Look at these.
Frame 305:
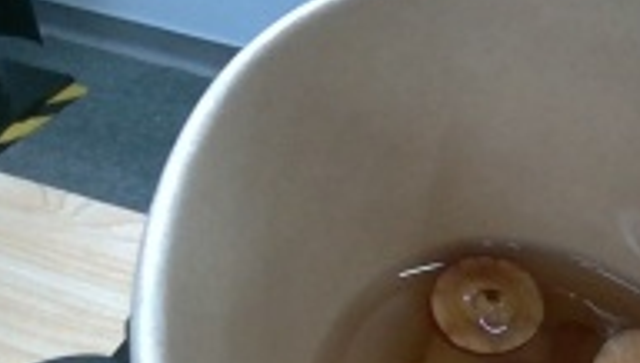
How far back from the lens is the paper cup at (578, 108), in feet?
0.4 ft
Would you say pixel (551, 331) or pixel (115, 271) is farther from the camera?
Pixel (115, 271)
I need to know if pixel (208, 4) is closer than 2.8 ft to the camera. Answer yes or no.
No
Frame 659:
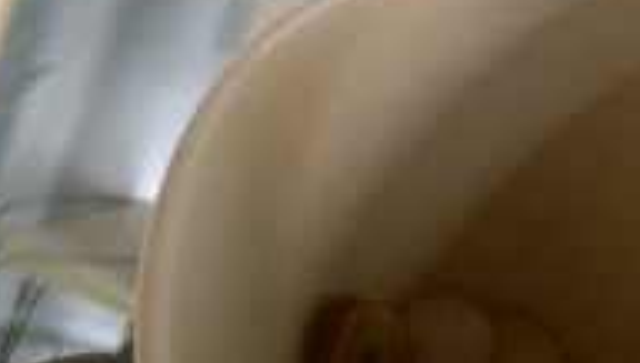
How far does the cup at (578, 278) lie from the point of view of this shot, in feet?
0.5 ft
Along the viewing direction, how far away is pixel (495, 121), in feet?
0.4 ft
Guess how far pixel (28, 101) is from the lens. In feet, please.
5.0 ft
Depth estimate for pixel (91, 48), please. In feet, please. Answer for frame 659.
5.4 ft
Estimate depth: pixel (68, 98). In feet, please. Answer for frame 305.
5.8 ft
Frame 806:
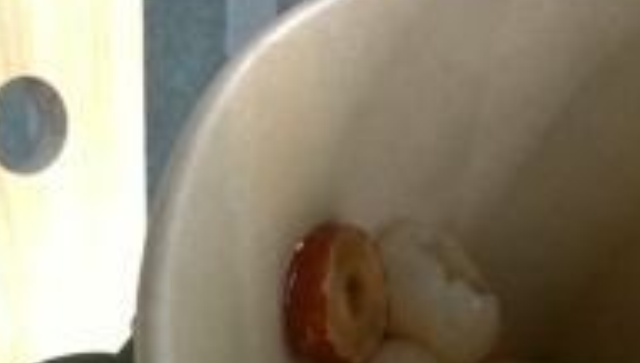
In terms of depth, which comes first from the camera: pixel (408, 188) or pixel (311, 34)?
Pixel (311, 34)
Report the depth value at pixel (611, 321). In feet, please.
0.5 ft
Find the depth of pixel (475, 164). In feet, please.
0.4 ft
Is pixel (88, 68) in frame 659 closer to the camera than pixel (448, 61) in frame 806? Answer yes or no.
No
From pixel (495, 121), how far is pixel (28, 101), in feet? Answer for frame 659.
5.1 ft
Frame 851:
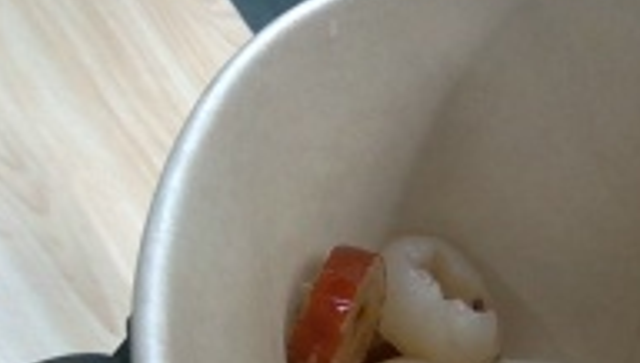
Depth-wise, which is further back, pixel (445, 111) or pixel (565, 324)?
Pixel (565, 324)
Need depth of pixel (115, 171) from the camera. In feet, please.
1.4 ft
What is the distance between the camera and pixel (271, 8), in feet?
5.0 ft
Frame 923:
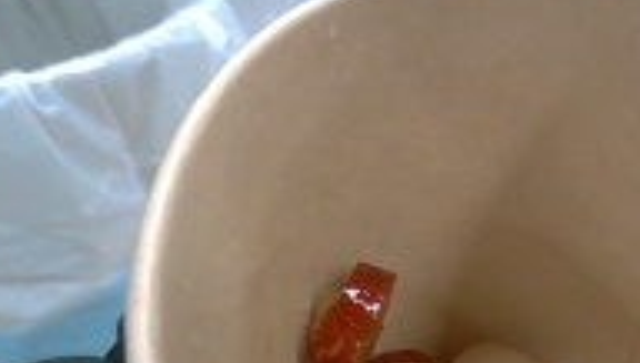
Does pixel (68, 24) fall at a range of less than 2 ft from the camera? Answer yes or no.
Yes
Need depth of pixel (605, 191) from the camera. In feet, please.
0.4 ft
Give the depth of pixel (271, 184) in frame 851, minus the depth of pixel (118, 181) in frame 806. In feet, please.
-1.2 ft
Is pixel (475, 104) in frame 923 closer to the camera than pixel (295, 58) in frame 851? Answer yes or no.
No
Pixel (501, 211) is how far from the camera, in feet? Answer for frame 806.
0.4 ft
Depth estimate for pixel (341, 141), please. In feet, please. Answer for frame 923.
0.3 ft
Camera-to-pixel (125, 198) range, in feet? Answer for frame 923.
0.8 ft
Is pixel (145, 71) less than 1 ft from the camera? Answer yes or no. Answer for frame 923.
Yes
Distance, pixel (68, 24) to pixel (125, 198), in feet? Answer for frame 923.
0.7 ft
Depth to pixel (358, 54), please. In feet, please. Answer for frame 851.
0.3 ft
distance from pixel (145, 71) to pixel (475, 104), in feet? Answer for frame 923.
0.5 ft
